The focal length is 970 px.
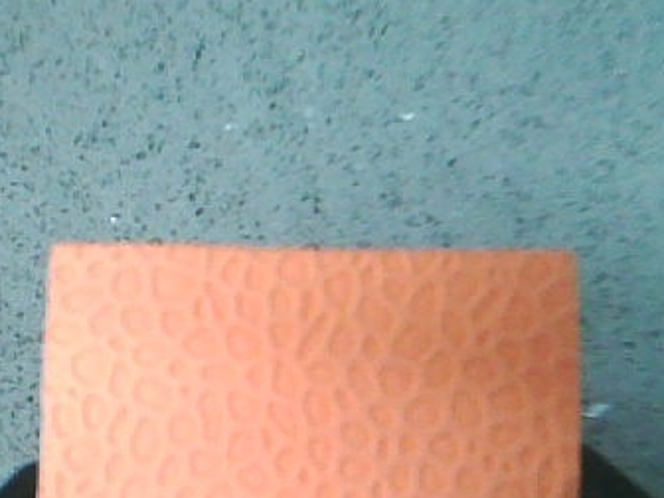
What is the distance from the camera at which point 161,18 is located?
0.300m

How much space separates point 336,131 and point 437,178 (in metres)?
0.033

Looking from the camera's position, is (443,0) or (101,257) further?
(443,0)

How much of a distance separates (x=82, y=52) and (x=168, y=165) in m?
0.048

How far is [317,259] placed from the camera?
11.4 cm

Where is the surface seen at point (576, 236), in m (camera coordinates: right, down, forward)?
(0.066, -0.003, 0.268)

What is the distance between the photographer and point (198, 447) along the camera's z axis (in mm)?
109

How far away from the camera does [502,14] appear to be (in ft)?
0.963

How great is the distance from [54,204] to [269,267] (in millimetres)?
184

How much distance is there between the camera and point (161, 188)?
28.1 cm

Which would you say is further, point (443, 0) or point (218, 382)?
point (443, 0)

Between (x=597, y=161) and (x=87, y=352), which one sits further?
(x=597, y=161)

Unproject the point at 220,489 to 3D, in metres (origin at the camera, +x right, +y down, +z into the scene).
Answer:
(-0.013, 0.027, 0.109)

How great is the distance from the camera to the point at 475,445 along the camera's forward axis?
109mm

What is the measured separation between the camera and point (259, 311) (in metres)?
0.112

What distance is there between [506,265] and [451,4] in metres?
0.198

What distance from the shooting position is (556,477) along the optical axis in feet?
0.333

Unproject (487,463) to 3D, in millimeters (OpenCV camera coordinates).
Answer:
(17, 24, 109)

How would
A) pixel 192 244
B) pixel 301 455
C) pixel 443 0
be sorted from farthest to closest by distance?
pixel 443 0
pixel 192 244
pixel 301 455

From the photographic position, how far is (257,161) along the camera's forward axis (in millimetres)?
282

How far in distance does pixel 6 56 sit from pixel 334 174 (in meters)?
0.110

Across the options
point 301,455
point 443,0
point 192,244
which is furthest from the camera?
point 443,0
